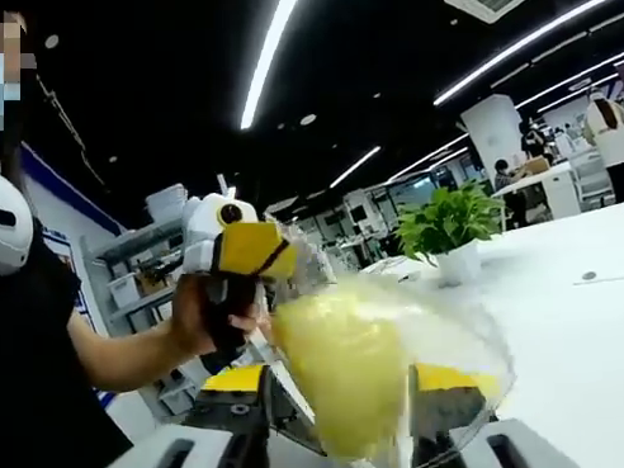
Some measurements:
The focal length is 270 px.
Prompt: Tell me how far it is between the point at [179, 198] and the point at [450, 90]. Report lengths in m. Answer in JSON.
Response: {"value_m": 4.32}

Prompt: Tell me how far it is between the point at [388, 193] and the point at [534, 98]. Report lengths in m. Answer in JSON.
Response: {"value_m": 4.44}

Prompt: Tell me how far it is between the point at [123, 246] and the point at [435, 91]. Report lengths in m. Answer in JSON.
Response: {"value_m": 5.04}

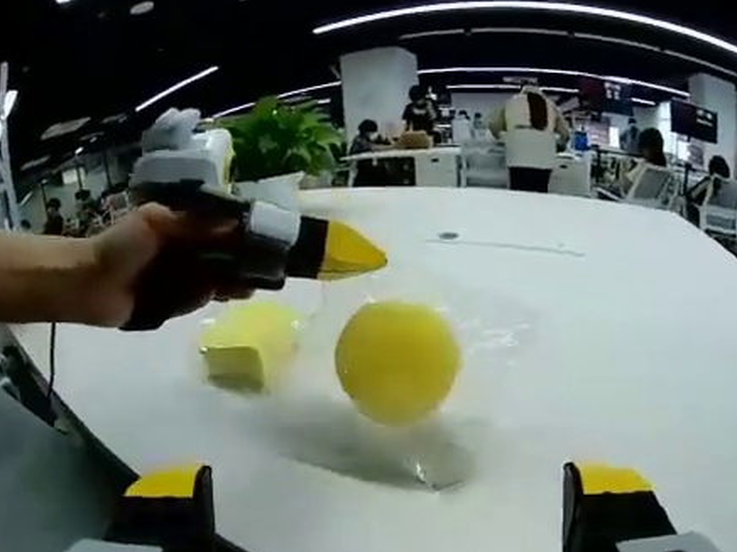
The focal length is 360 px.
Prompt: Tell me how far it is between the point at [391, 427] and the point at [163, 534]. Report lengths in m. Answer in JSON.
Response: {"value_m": 0.20}

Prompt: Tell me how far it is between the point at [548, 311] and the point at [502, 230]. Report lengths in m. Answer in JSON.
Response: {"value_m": 0.33}

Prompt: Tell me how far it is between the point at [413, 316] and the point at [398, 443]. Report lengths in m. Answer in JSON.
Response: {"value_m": 0.09}

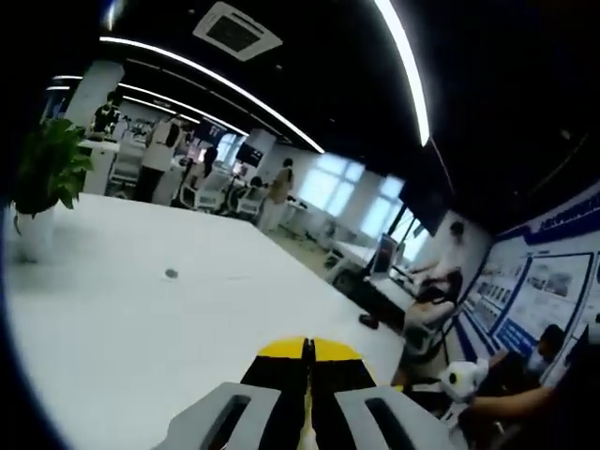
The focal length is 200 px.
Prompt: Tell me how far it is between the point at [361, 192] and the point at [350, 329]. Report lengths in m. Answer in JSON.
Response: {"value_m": 4.61}

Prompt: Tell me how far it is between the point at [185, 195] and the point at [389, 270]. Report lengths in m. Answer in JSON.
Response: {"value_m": 2.56}

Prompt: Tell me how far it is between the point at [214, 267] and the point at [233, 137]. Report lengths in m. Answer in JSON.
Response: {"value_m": 6.20}

